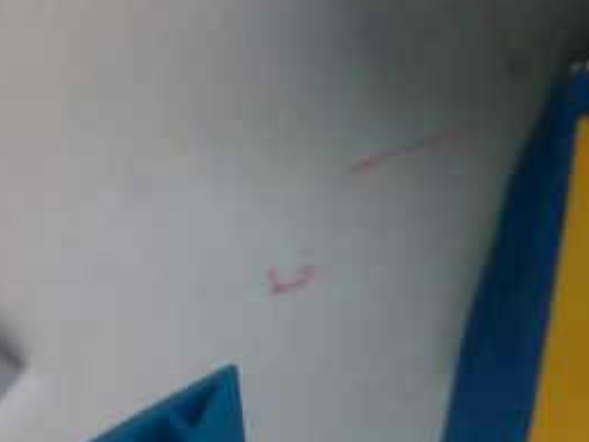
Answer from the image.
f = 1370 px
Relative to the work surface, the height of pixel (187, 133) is zero centimetres.
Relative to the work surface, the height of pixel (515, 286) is three centimetres.
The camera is thirty-three centimetres above the work surface.
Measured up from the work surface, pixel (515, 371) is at four centimetres.
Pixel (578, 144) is three centimetres above the work surface.
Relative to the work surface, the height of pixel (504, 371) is four centimetres.
